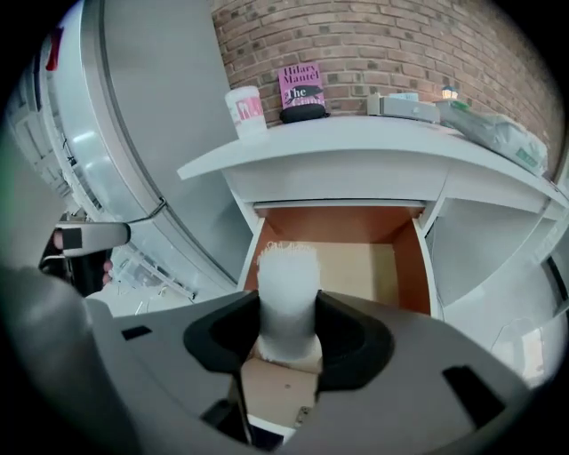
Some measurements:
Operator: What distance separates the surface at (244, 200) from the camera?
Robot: Somewhere near 8.4 inches.
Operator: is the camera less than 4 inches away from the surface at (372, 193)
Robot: No.
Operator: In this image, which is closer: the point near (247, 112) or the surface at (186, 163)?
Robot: The point near (247, 112) is closer.
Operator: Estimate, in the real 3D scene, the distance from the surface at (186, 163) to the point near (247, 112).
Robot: Roughly 9.6 inches.
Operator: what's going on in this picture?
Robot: a gripper is holding a white object over an open drawer in a white desk that stands against a wall.
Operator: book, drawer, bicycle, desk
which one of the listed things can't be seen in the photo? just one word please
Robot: bicycle
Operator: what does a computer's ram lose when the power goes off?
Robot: the data stored in it
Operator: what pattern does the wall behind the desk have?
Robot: rows of bricks
